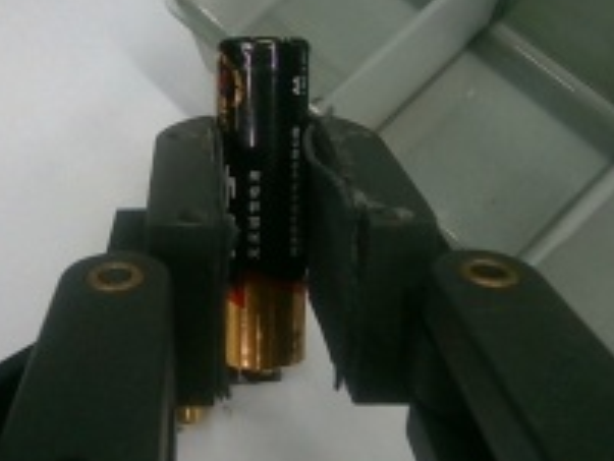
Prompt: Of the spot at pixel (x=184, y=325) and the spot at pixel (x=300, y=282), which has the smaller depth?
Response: the spot at pixel (x=184, y=325)

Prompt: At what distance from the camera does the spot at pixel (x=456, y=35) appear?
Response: 0.164 metres

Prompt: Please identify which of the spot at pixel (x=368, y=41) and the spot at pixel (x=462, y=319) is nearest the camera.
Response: the spot at pixel (x=462, y=319)

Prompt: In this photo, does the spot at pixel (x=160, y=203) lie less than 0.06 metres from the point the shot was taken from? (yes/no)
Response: no

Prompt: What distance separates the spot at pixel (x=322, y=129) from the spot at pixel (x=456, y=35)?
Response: 0.083 metres

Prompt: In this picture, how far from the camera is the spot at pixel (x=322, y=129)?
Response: 0.096 metres

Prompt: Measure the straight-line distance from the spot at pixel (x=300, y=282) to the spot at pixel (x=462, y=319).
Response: 0.035 metres

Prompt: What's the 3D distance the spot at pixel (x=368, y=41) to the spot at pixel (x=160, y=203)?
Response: 0.119 metres

